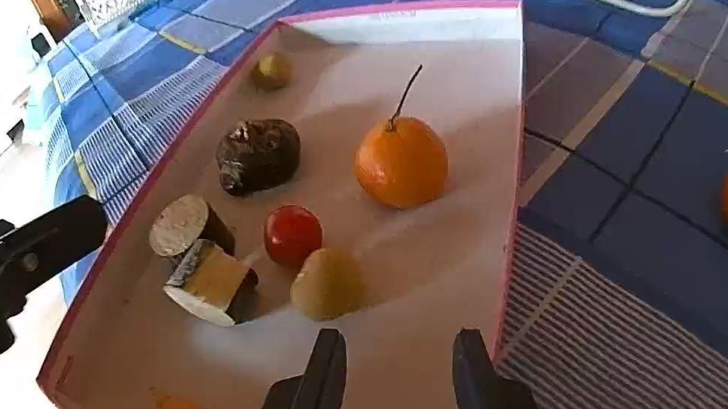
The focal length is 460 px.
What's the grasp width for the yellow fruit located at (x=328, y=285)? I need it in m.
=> I'd estimate 0.029 m.
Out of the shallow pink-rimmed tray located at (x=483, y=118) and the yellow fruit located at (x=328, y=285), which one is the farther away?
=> I'd go with the shallow pink-rimmed tray.
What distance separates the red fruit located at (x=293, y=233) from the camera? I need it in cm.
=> Roughly 18.6 cm.
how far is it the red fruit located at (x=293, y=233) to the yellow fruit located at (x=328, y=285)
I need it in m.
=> Roughly 0.033 m in a straight line.
